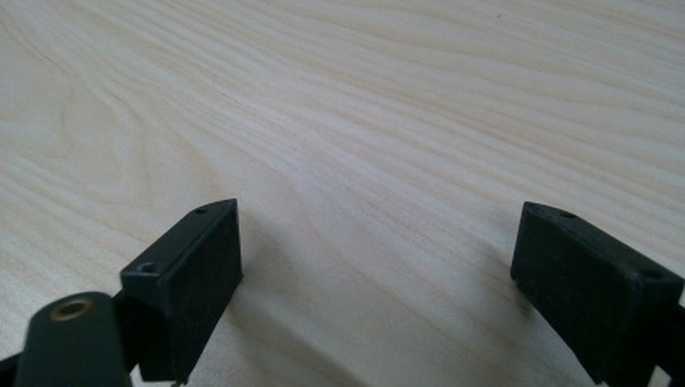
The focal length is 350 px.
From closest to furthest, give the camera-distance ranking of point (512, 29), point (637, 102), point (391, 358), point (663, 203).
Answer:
point (391, 358) → point (663, 203) → point (637, 102) → point (512, 29)

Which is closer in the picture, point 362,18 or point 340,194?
point 340,194

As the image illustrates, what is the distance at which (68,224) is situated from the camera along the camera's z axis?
0.108 meters

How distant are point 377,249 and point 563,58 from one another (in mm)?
118

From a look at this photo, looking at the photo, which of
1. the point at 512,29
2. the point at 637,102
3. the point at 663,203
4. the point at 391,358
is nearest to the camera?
the point at 391,358

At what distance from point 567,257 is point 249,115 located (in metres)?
0.109

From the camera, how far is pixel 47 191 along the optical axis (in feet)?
0.376

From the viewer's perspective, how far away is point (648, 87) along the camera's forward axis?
0.138 metres

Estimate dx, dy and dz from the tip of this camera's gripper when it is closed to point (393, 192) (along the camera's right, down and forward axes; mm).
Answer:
(8, -7, 2)

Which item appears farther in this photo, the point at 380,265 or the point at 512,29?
the point at 512,29

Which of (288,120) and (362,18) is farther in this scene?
(362,18)

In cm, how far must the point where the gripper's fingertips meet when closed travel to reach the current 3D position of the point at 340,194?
1.1

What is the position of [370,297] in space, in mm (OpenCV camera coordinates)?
(8, 29, 98)

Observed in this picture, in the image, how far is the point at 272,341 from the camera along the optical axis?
0.092m

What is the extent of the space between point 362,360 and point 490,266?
4.5cm

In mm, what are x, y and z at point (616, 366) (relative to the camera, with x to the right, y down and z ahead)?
(48, 30, 61)

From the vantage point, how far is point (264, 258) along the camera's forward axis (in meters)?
0.103

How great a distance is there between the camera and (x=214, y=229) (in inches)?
2.87

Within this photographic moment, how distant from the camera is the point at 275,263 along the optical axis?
0.337 feet

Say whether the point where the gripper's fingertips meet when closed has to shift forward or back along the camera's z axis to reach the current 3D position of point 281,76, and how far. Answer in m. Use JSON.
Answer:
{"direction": "forward", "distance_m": 0.028}

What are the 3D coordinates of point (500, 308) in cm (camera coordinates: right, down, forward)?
(4.4, 3.2, 9.7)

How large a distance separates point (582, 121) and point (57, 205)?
0.604ft

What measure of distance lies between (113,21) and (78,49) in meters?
0.021

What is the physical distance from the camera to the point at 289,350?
0.299 feet

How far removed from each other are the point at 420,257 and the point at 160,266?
7.1 cm

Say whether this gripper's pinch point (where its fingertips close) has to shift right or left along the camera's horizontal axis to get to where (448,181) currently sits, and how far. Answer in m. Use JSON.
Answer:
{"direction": "right", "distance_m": 0.026}

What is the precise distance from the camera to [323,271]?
4.00 inches
